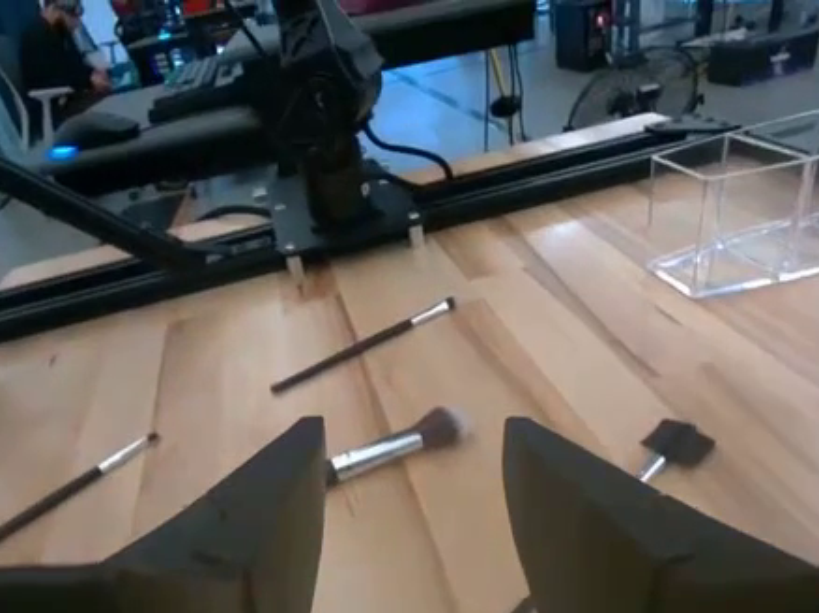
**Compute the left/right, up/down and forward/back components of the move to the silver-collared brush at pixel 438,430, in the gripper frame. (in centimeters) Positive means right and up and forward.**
[2.9, -9.7, 17.8]

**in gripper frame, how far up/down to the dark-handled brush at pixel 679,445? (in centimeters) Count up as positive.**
-8.9

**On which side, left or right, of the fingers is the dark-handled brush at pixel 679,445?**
right

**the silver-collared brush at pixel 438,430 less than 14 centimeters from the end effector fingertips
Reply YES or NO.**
NO

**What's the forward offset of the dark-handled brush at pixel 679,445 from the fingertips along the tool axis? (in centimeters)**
15.0

